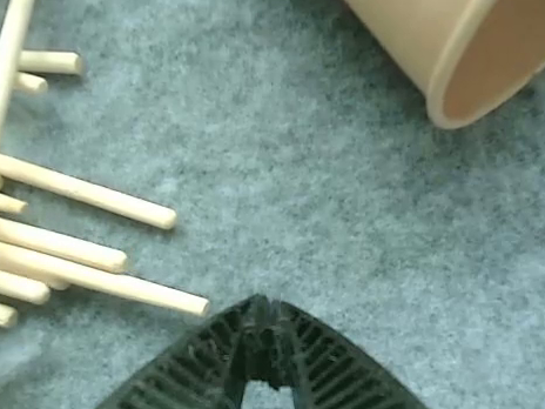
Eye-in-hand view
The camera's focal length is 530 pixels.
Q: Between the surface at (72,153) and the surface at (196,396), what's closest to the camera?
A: The surface at (196,396).
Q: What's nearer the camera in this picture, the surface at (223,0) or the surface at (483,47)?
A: The surface at (483,47).
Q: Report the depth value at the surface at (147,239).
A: 14.8 centimetres.
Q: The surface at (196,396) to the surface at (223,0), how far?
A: 11.3 centimetres.
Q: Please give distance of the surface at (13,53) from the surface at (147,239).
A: 6.0 centimetres.
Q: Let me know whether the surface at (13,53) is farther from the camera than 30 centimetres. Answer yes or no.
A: No.
